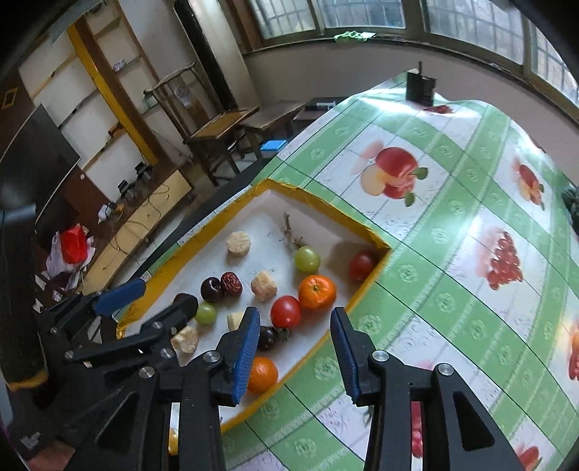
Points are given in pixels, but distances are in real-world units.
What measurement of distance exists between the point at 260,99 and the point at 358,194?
1827mm

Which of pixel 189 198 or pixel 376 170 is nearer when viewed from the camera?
pixel 376 170

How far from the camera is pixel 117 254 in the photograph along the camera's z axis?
131.1 cm

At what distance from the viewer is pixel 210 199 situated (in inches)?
13.97

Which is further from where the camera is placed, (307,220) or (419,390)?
(307,220)

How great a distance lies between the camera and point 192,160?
1.76 m

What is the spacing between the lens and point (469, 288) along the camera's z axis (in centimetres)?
17.9

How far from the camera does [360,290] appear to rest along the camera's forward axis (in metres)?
0.18

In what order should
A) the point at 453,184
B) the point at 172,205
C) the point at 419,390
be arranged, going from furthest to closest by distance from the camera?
the point at 172,205
the point at 453,184
the point at 419,390

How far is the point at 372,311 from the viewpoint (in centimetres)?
20.2

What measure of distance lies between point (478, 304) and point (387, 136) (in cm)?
24.9

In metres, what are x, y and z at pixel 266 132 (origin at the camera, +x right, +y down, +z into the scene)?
(-0.134, -0.678, 1.081)

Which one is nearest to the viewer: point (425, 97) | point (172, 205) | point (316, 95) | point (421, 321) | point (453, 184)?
point (421, 321)

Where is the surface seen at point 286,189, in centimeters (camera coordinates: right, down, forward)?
(-0.6, -8.0, 25.7)

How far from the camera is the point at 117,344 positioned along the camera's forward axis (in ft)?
0.28

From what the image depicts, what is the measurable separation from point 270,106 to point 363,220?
1358 mm

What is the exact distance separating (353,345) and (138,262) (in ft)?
6.10

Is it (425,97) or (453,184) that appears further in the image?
(425,97)

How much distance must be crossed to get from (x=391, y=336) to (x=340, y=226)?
12.2 cm

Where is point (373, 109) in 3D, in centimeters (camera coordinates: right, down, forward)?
(13.4, -23.9, 28.8)

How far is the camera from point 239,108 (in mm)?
1340

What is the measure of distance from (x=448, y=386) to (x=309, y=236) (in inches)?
8.54

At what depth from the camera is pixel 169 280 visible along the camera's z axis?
0.836 ft
